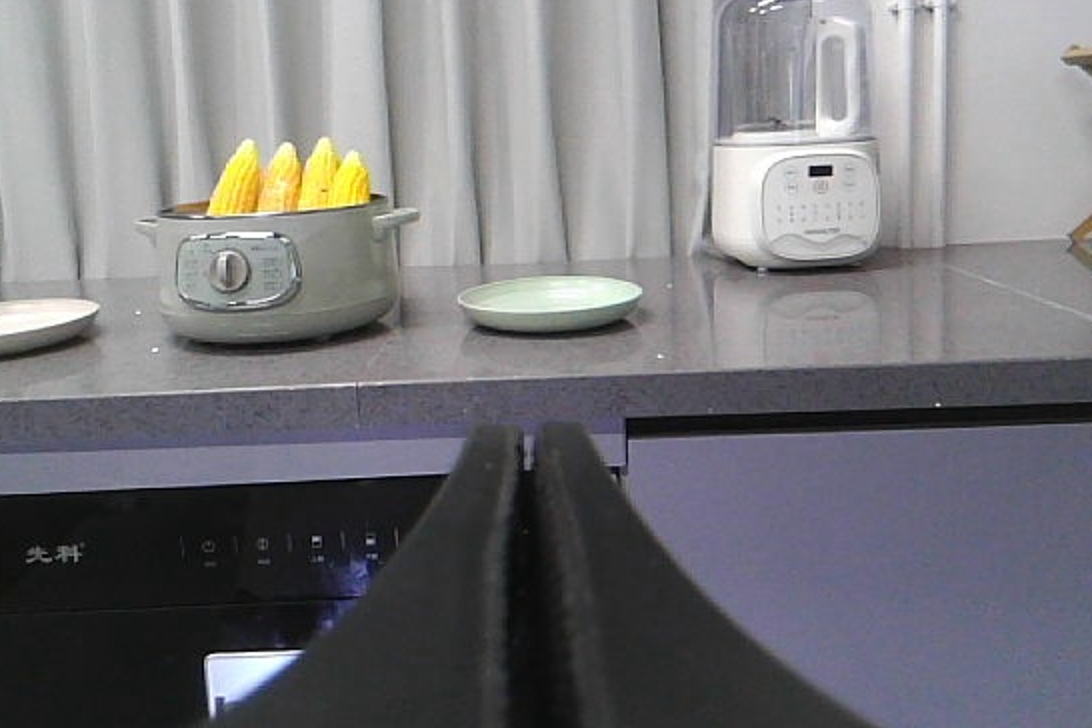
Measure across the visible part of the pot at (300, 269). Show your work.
Actual size: about 23.2 cm
Edge pixels: (159, 276), (397, 265)
Apparent size = sqrt((397 - 159)^2 + (276 - 265)^2) = 238 px
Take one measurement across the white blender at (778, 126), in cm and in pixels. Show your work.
Actual size: about 21.0 cm
Edge pixels: (719, 126), (869, 126)
Apparent size = 869 - 719 = 150 px
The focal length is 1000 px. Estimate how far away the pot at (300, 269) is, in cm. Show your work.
Depth = focal length * actual size / apparent size = 1000 * 23.2 / 238 = 97.5 cm
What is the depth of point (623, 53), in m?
1.426
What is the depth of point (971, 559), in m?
0.873
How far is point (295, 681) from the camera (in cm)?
6.7
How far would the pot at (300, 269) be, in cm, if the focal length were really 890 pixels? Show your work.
Depth = focal length * actual size / apparent size = 890 * 23.2 / 238 = 86.8 cm
